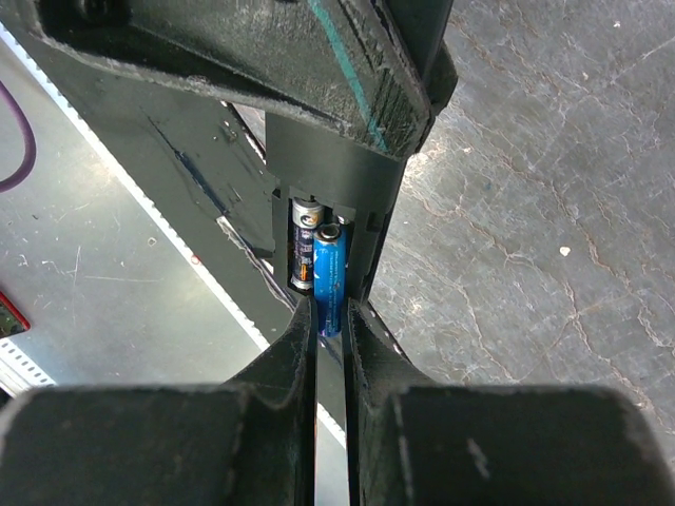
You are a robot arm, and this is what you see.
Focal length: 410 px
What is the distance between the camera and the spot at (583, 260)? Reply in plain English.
The distance between the lens and the spot at (583, 260) is 28.0 centimeters.
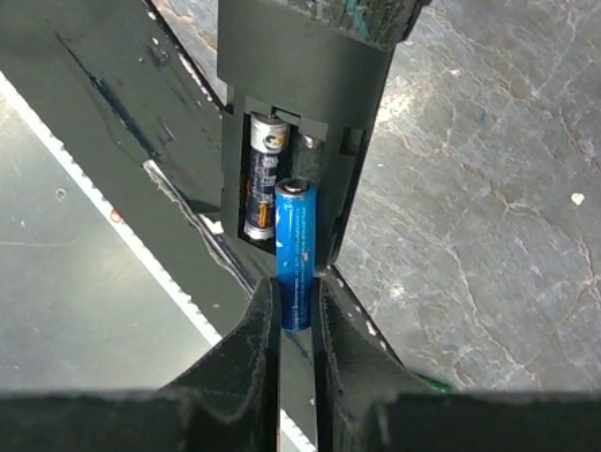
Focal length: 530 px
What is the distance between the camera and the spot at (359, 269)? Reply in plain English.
The distance between the lens and the spot at (359, 269) is 34.9 centimeters.
